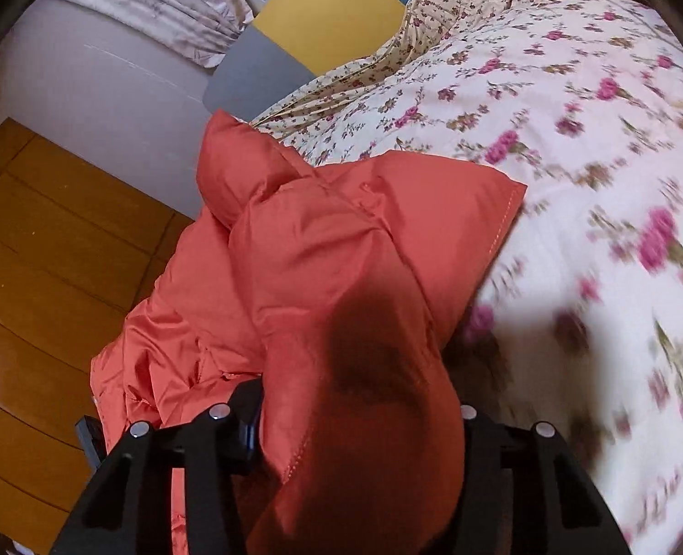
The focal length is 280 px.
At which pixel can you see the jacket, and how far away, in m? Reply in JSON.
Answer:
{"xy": [340, 241], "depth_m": 0.103}

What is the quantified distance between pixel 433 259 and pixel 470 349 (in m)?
0.043

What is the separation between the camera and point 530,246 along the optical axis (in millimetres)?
107

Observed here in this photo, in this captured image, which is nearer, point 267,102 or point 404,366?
point 404,366

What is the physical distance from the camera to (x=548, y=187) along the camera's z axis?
0.109 meters

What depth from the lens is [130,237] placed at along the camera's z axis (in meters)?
1.352

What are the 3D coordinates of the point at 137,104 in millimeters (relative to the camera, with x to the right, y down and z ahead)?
(-1100, -959, 1005)

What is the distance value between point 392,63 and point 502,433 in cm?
86.1

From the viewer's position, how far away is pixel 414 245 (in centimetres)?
11.4

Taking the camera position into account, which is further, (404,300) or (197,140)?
(197,140)

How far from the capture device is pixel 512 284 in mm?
107

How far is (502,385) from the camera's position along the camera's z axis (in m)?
0.093

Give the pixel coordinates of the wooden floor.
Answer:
(43, 259)

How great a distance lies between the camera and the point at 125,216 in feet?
4.475

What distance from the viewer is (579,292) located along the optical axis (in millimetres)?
82

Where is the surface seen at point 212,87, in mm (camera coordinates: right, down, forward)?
(-491, -741, 820)

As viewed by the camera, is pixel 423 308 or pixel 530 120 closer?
pixel 423 308

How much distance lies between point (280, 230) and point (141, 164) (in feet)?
6.154
